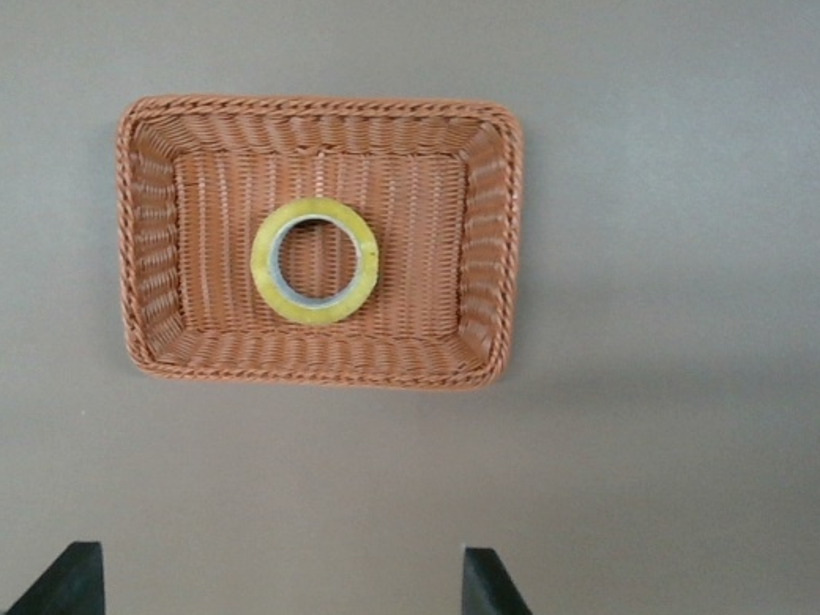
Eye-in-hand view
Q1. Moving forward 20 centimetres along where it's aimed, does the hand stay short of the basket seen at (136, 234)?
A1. Yep

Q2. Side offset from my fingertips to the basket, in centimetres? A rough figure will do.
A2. Left by 16 centimetres

